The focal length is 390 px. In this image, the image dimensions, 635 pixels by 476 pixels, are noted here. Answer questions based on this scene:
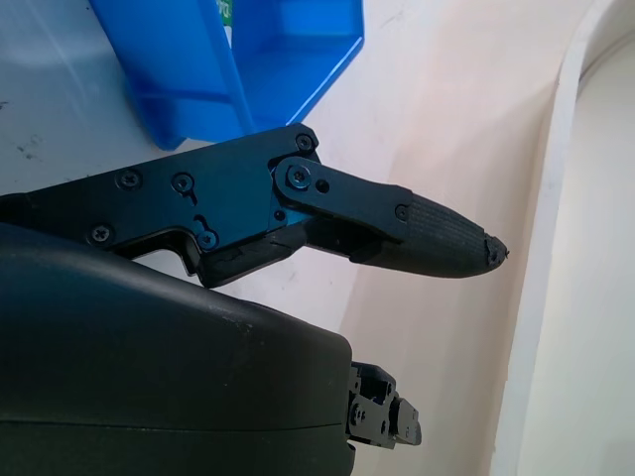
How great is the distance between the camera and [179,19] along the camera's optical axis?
147 mm

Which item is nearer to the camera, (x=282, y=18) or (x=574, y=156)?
(x=282, y=18)

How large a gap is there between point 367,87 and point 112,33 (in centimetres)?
34.6

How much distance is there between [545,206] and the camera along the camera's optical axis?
547mm

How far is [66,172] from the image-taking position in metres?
0.177

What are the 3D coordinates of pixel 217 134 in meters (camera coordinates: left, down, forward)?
(0.053, -0.052, 0.192)

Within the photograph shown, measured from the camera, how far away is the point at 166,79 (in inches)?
6.93

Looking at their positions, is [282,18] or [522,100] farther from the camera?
[522,100]

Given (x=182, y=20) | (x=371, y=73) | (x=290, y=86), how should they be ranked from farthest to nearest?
(x=371, y=73)
(x=290, y=86)
(x=182, y=20)

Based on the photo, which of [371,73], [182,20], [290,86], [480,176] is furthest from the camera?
[480,176]

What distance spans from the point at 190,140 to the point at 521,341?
0.466 meters

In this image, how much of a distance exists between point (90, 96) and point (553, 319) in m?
0.620

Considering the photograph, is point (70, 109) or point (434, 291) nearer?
point (70, 109)

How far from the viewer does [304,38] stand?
0.280 meters

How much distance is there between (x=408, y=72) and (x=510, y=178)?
0.256 meters

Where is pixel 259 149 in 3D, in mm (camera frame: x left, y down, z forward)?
(15, -20, 86)

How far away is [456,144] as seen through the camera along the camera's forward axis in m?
0.696

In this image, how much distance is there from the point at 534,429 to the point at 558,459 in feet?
0.143

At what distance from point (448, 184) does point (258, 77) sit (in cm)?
50.8

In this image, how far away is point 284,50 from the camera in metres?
0.273

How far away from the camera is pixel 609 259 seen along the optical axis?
1.889ft

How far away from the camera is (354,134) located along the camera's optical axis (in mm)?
470

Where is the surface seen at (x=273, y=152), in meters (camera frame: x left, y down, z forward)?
(0.012, -0.019, 0.087)
